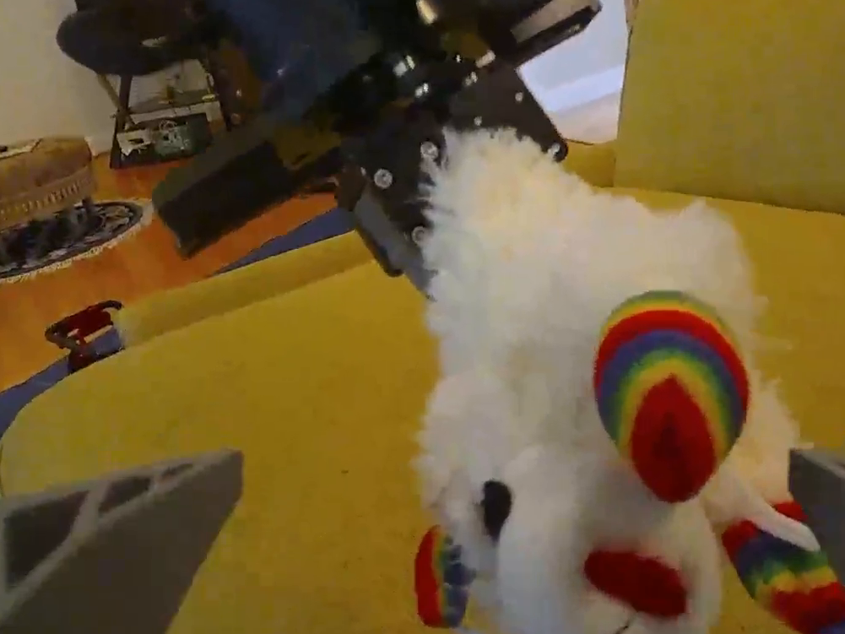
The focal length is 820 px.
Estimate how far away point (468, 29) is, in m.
0.232
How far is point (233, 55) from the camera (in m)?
0.230
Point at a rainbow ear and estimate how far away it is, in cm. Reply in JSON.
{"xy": [668, 379], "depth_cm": 11.3}
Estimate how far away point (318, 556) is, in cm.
37.8
